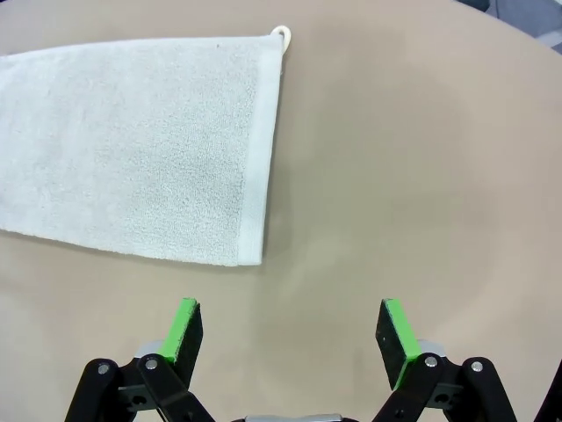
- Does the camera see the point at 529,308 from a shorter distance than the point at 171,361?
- No.
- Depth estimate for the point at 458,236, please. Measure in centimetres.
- Approx. 25.8 centimeters.
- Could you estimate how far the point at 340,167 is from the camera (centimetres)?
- Approx. 24.9 centimeters.
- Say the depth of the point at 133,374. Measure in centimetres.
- Approx. 8.8 centimeters.
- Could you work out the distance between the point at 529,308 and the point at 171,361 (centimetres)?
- Approx. 36.4 centimeters.
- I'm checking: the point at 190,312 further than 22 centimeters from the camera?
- No.
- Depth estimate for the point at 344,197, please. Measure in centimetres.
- Approx. 25.1 centimeters.
